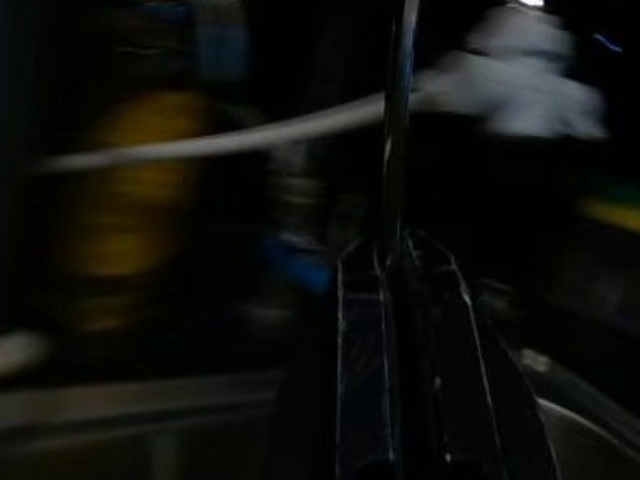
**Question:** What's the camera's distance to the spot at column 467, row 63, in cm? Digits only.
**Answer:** 30.2

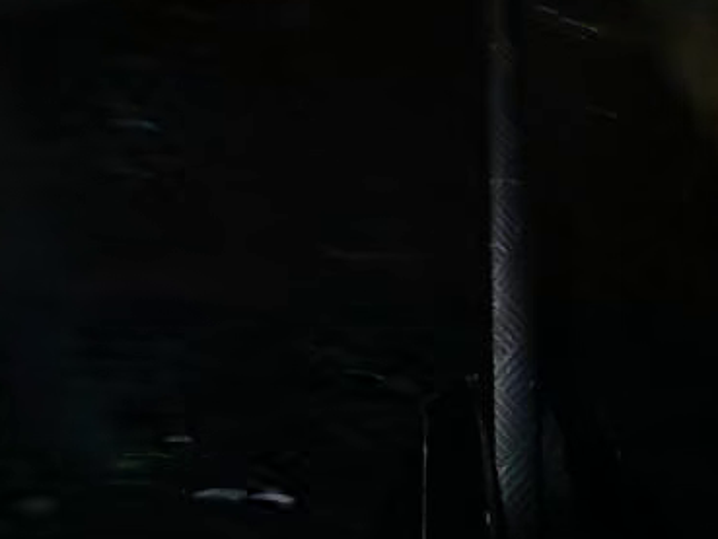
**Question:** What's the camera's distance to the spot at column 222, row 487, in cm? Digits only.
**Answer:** 16.8

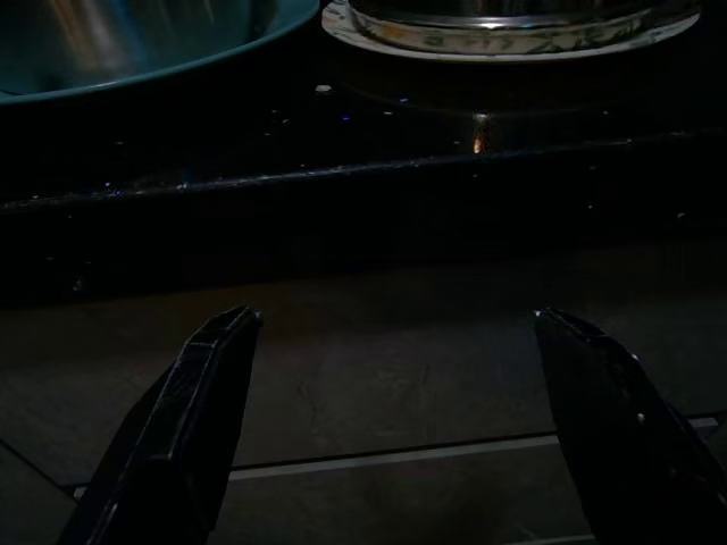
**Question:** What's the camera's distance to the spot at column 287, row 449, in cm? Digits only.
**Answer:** 30.0

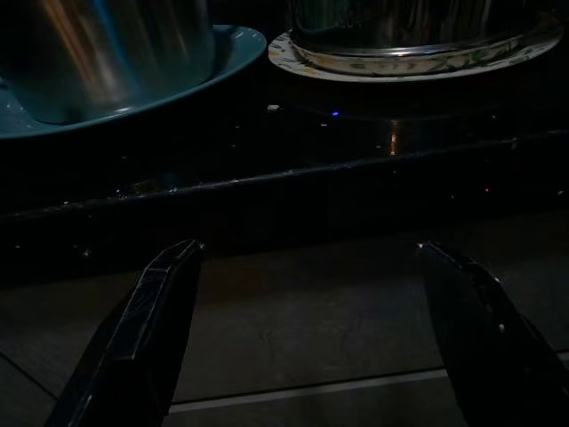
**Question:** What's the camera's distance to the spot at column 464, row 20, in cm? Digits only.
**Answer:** 20.0

